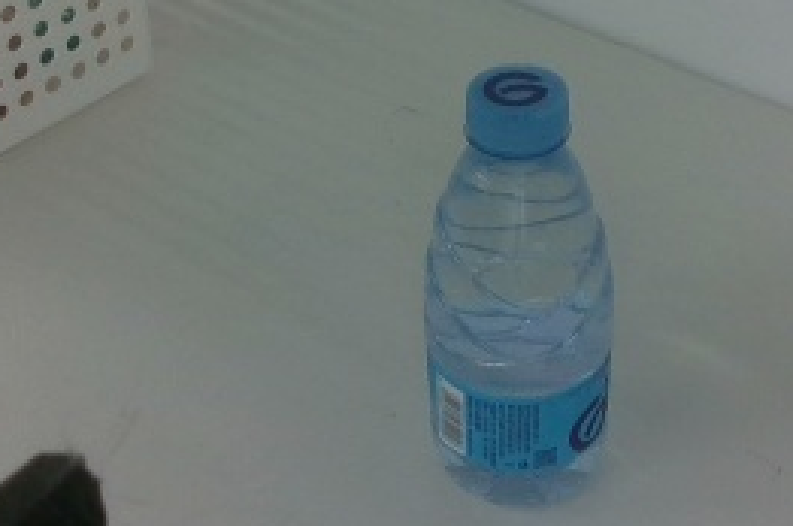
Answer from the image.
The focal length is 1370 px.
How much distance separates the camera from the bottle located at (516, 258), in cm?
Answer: 43.2
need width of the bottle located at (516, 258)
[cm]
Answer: 6.1
